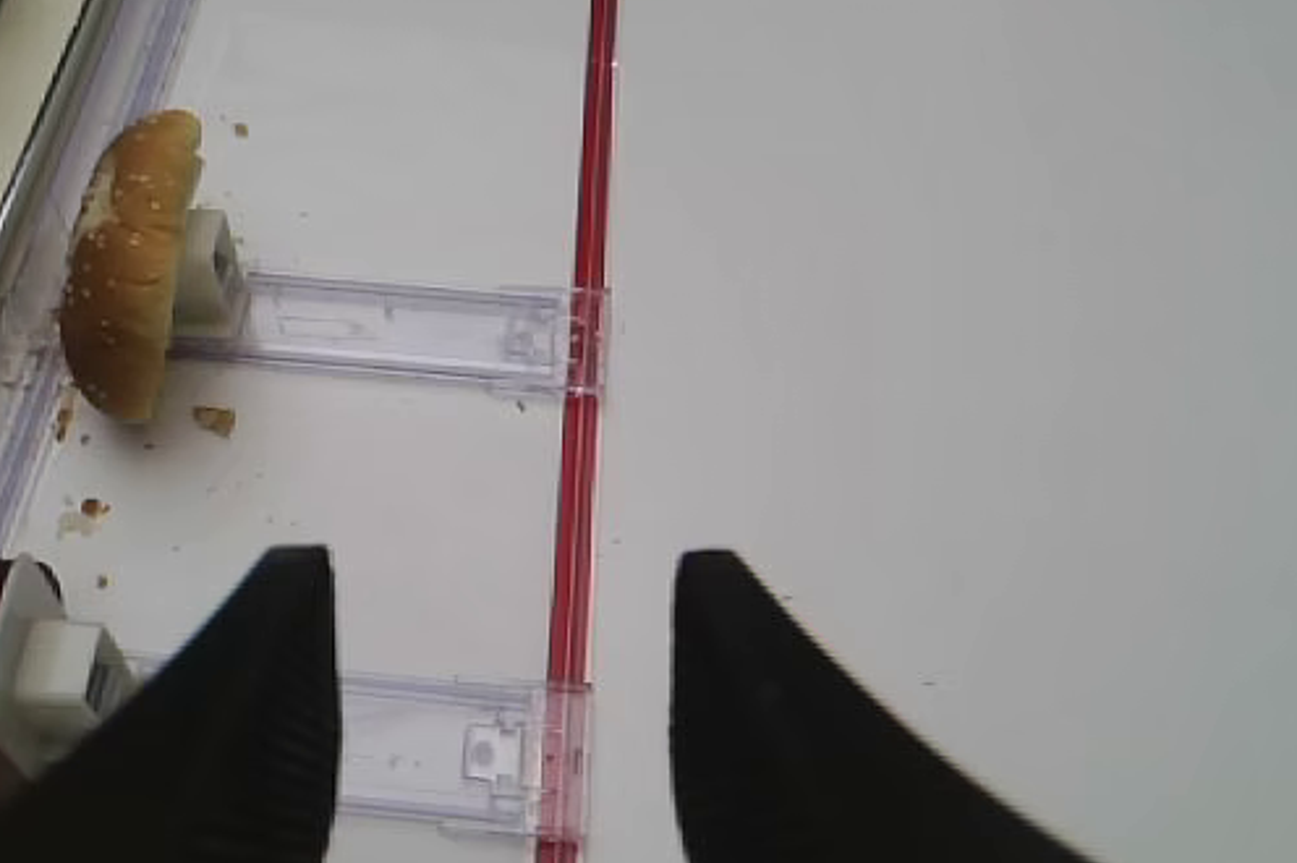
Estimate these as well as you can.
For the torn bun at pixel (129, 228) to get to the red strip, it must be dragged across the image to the right.
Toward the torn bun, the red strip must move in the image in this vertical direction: up.
